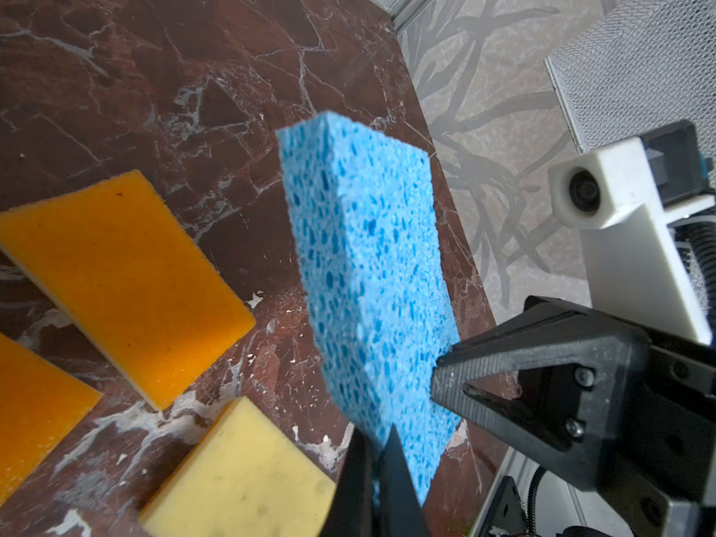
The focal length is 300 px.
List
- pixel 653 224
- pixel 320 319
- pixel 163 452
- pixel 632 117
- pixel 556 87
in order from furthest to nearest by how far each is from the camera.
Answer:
pixel 632 117 > pixel 556 87 > pixel 163 452 > pixel 653 224 > pixel 320 319

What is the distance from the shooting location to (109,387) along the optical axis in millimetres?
175

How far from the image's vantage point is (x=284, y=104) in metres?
0.32

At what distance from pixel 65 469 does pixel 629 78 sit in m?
0.67

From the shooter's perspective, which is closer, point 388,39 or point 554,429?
point 554,429

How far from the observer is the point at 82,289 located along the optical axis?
16.2cm

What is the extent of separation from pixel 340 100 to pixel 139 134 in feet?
0.77

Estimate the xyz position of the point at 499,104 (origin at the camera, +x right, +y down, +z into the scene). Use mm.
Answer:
(251, -272, 517)

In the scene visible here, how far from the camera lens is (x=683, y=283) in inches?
4.40

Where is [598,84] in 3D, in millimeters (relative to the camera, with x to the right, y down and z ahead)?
(354, -252, 419)

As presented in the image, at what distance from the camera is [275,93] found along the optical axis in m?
0.31

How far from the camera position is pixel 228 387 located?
213 mm

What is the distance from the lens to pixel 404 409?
0.10 m

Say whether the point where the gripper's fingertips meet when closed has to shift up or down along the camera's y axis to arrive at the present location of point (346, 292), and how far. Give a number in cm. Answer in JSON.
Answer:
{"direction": "up", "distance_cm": 4.5}

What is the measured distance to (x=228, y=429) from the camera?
0.19 m

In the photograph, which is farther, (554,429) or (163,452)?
(163,452)

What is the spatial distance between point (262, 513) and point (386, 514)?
0.555ft

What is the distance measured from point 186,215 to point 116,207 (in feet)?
0.15

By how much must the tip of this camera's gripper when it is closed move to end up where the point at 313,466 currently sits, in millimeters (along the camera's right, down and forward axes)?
(-36, 80, 122)

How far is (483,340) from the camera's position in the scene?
138mm

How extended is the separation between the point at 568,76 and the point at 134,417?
633mm

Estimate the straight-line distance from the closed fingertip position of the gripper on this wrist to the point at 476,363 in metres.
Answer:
0.06

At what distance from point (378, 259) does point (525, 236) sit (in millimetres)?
540

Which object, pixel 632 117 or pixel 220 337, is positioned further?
pixel 632 117

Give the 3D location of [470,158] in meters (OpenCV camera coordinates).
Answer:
(0.218, -0.199, 0.568)

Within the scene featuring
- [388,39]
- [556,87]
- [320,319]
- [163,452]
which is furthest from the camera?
[388,39]

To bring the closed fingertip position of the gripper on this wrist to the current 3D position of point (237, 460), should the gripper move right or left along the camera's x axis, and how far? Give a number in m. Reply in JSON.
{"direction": "left", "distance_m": 0.077}
